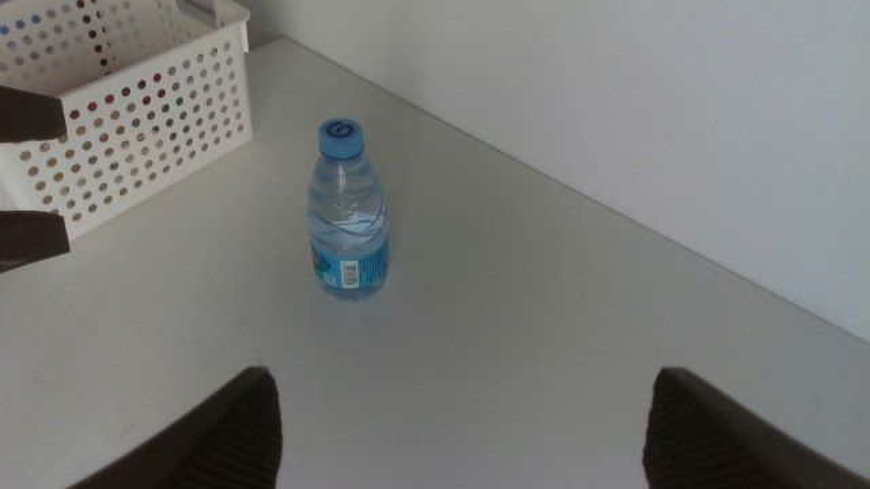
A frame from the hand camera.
- Where in the image can you see a bottle?
- (348, 211)
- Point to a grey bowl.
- I can't find the grey bowl in this picture.
